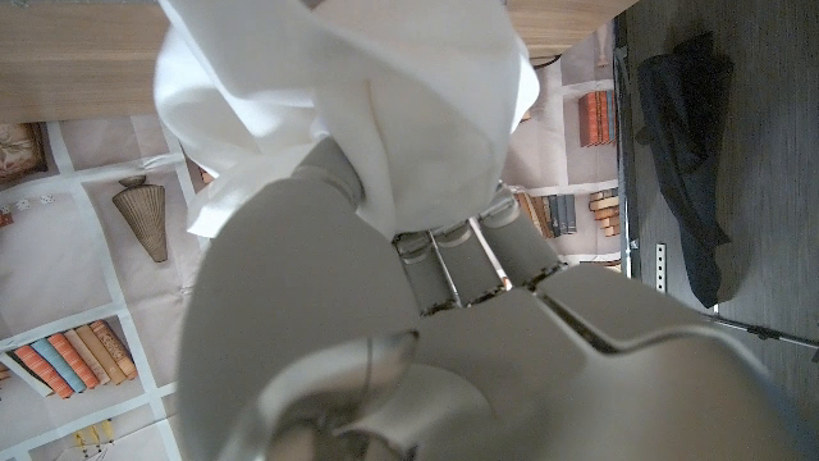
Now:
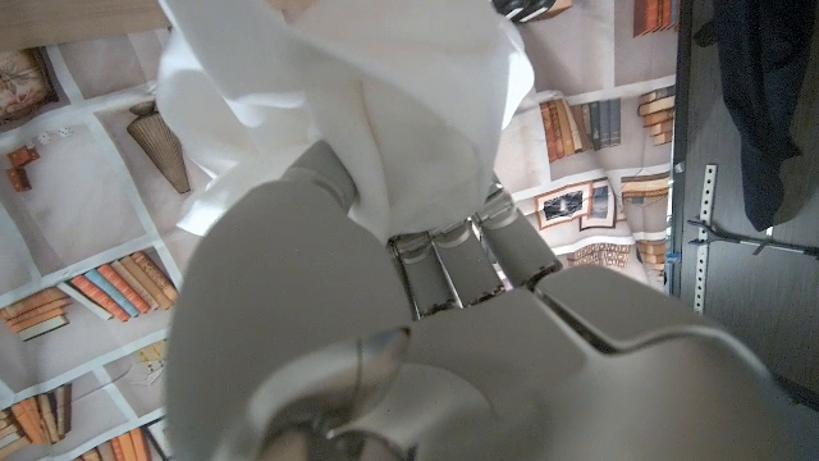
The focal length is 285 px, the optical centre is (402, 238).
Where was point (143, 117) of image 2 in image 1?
[132, 188]
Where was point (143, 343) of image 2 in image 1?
[83, 424]
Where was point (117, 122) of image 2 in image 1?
[103, 192]
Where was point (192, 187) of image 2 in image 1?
[170, 257]
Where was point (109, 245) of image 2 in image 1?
[67, 312]
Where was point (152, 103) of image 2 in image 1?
[144, 176]
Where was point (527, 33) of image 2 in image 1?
hidden
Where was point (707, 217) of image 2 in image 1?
[662, 291]
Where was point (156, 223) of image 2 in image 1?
[125, 291]
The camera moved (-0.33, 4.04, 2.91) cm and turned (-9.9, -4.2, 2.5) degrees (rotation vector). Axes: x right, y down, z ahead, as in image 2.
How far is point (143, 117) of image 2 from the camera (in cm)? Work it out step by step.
Match in image 1: (132, 188)
Lens distortion: small, but non-square pixels can throw off triangulation
Estimated depth ≈ 46.5 cm
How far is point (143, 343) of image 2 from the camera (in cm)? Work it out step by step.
Match in image 1: (83, 424)
Lens distortion: small, but non-square pixels can throw off triangulation
Estimated depth ≈ 54.6 cm
